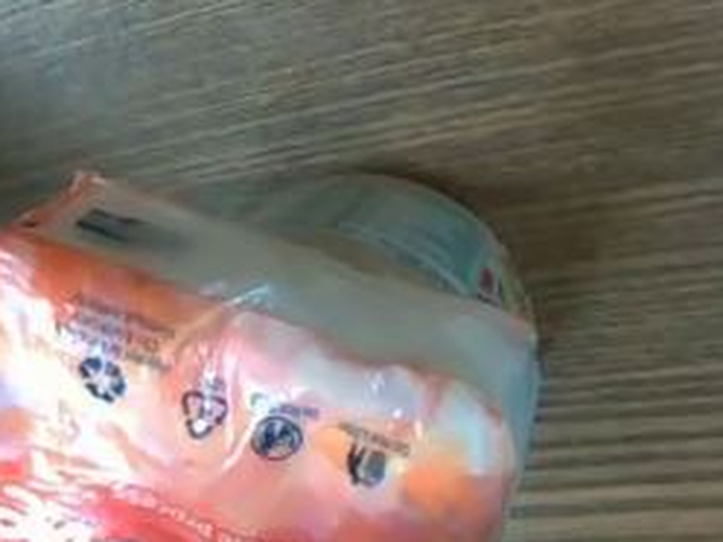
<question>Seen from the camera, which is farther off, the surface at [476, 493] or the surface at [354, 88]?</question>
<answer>the surface at [354, 88]</answer>
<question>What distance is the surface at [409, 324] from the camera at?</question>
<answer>83 millimeters</answer>
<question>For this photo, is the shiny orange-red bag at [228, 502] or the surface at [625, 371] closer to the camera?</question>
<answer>the shiny orange-red bag at [228, 502]</answer>
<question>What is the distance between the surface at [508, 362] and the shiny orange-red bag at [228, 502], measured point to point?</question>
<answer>28 millimeters</answer>
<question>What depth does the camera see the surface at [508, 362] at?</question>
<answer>85 millimeters</answer>
